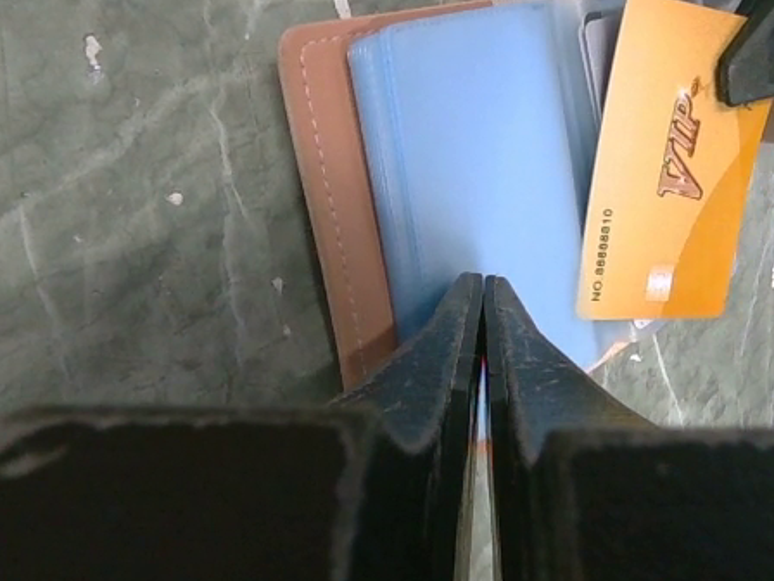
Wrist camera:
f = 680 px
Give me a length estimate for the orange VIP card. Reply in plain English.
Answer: The physical length of the orange VIP card comes to roughly 85 mm.
